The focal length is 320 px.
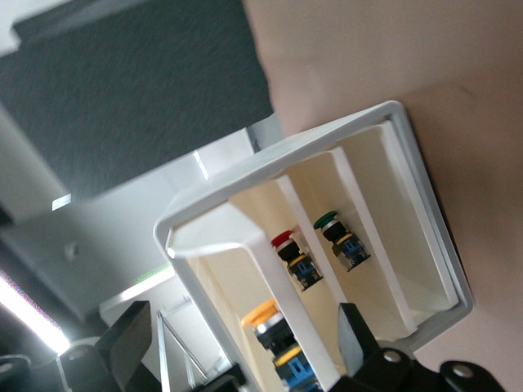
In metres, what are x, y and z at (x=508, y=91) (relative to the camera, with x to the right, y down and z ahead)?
(0.183, -0.081, 0.236)

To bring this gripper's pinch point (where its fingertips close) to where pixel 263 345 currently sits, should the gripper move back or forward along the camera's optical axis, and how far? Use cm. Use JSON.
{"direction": "forward", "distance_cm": 7.7}

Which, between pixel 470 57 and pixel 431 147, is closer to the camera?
pixel 470 57

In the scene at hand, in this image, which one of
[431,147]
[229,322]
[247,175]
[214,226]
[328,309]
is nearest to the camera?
[214,226]

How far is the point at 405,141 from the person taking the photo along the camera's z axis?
34.9 cm

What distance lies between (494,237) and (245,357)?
284 millimetres

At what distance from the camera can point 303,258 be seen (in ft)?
1.327

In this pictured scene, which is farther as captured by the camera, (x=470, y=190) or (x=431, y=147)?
(x=431, y=147)

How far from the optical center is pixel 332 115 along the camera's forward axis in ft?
1.677

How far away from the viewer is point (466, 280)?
1.264ft

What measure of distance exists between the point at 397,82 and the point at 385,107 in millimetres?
32

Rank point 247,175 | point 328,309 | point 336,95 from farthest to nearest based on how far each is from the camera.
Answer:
point 336,95 → point 328,309 → point 247,175

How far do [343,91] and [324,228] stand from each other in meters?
0.195

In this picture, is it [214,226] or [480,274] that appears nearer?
[214,226]

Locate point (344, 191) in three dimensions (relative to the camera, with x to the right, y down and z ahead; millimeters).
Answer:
(95, -9, 374)

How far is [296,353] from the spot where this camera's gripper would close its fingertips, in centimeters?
9.7

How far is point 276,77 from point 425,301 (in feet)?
1.612

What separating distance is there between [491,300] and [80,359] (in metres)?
0.416

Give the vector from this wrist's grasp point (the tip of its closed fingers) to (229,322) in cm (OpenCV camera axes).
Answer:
(-3.0, 8.1, 20.1)

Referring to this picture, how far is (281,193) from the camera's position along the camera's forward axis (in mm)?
336

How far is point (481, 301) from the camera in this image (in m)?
0.376

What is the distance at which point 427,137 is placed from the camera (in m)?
0.336

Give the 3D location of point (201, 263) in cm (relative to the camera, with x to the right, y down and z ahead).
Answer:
(-7.9, 8.1, 40.2)

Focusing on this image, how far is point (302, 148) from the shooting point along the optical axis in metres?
0.320

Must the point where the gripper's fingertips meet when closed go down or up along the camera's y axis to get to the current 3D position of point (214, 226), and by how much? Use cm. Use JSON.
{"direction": "up", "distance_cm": 4.2}

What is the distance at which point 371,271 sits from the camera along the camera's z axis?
1.376ft

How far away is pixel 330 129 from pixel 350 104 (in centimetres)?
13.6
